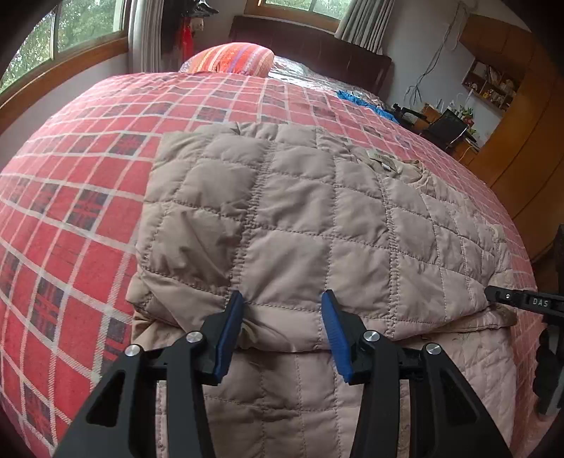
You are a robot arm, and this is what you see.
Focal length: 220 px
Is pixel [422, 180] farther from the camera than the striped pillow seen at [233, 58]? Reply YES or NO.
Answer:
NO
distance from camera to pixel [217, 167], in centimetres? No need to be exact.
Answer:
The camera is 16 centimetres from pixel [217, 167].
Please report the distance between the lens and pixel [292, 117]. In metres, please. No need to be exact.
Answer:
0.32 metres from the camera.
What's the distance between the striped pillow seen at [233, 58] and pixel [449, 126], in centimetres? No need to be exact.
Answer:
Around 214 centimetres, point to point.
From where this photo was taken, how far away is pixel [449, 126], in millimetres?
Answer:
It's about 1525 millimetres away.
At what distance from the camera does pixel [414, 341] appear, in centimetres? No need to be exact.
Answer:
Approximately 13 centimetres.
